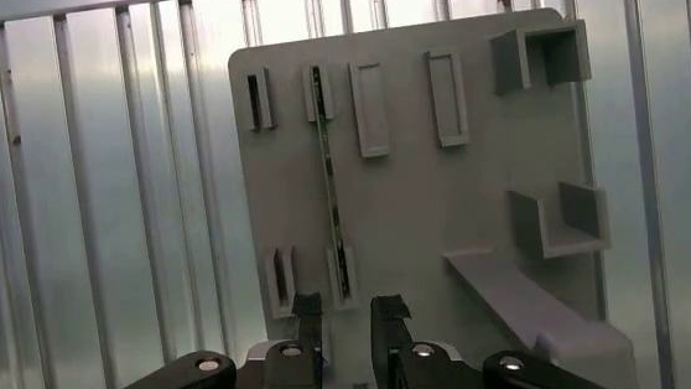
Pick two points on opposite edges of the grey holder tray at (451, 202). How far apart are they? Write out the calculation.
Physical size ~ 20.2 cm
Opposite edges: (255, 248), (604, 199)
Size in the image = sqrt((604 - 255)**2 + (248 - 199)**2) = 352 px
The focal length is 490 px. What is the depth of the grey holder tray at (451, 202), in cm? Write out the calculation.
Distance from the camera = focal length * physical size / size in the image = 490 * 20.2 / 352 = 28.1 cm
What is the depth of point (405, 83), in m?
0.298
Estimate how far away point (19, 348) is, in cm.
31.2
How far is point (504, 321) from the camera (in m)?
0.204
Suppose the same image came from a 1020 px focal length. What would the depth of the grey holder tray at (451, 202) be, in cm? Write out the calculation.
Distance from the camera = focal length * physical size / size in the image = 1020 * 20.2 / 352 = 58.5 cm
